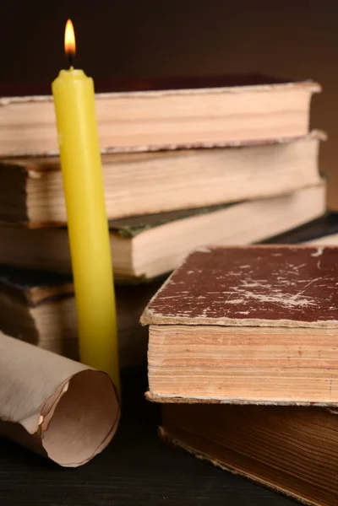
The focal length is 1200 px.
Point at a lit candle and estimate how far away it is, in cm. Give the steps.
Location: (87, 214)
Edges: (67, 22), (117, 389)
Size in the image = √((117 - 67)² + (389 - 22)²) = 370 px
Actual size ≈ 19.3 cm
Depth = focal length · actual size / size in the image = 1200 · 19.3 / 370 = 62.6 cm
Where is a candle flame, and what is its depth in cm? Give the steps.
Location: (69, 40)
Edges: (68, 19), (70, 57)
Size in the image = √((70 - 68)² + (57 - 19)²) = 38 px
Actual size ≈ 2.0 cm
Depth = focal length · actual size / size in the image = 1200 · 2.0 / 38 = 63.2 cm
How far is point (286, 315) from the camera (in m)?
0.551
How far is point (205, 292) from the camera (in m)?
0.585
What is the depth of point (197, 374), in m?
0.560
